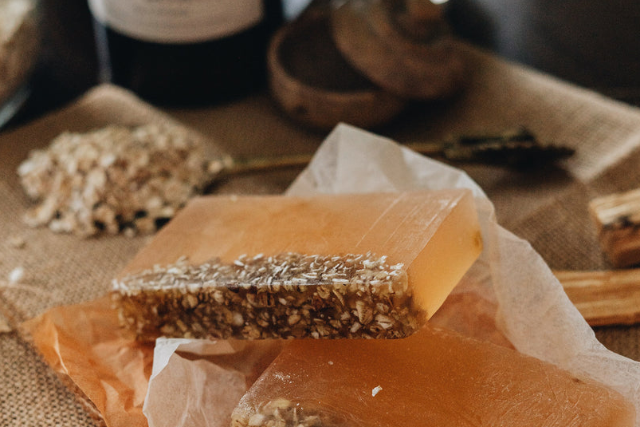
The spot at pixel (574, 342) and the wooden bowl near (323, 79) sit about 13.1 centimeters from each other.
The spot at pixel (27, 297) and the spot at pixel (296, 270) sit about 8.8 centimeters from each other.
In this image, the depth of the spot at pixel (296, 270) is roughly 31.8 centimeters.
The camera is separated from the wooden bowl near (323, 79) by 41.3 centimeters.
